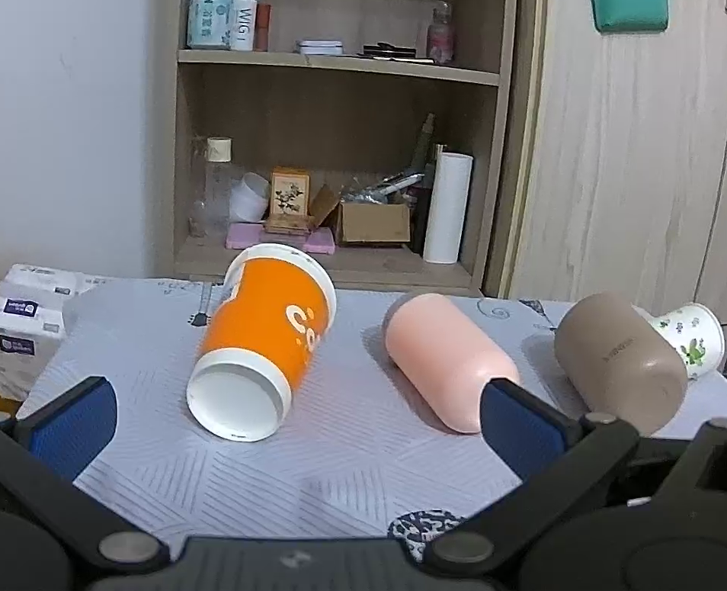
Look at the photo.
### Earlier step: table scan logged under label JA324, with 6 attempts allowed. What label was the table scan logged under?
The table scan was logged under label JA324.

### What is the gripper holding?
Nothing, it is empty.

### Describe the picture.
Several cups and cup-like objects lie on their sides on a cloth-covered table, with a gripper in front and a cluttered wooden shelf behind.

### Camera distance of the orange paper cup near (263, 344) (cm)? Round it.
Maybe 32 cm.

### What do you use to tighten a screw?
A screwdriver

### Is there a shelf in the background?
Yes, there is a wooden shelf unit behind the table.

